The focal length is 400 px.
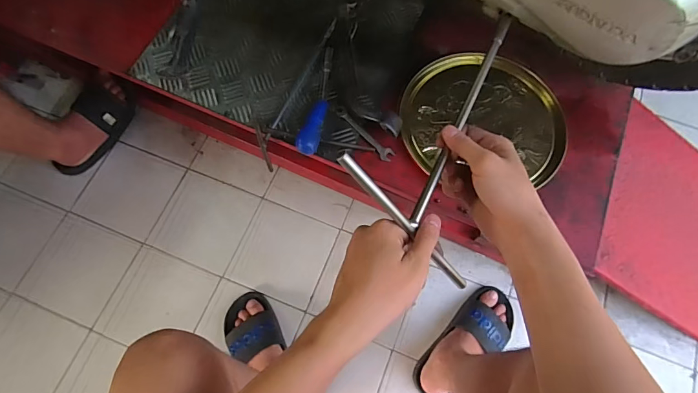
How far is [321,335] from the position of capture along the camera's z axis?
292 mm

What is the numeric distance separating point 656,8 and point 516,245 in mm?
254

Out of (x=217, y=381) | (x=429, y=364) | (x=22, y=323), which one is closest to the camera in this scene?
(x=217, y=381)

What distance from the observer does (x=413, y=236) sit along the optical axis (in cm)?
35.2

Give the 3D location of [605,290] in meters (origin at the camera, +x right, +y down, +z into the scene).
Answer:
(0.558, 0.205, 0.869)

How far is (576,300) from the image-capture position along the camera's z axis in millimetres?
307

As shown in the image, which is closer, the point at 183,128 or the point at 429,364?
the point at 429,364

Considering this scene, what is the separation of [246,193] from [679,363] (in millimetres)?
999

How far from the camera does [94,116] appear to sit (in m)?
0.898

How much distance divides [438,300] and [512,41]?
1.736 ft

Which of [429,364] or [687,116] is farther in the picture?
[687,116]

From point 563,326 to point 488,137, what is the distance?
0.183 meters

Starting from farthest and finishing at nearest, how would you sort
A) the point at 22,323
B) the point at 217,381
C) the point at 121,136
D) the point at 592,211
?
the point at 121,136
the point at 22,323
the point at 592,211
the point at 217,381

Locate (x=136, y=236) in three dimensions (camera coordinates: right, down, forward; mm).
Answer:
(-484, 90, 907)

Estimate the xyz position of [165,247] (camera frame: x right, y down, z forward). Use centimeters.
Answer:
(-41.4, 11.5, 90.2)

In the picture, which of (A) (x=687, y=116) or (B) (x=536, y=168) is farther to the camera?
(A) (x=687, y=116)

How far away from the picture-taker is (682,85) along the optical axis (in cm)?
57.3

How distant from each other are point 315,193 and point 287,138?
31.1 centimetres

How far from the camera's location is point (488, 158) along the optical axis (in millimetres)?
352

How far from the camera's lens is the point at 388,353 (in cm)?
82.5

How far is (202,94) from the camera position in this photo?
2.156 ft

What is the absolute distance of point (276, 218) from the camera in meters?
0.919

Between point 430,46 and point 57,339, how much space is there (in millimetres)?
944
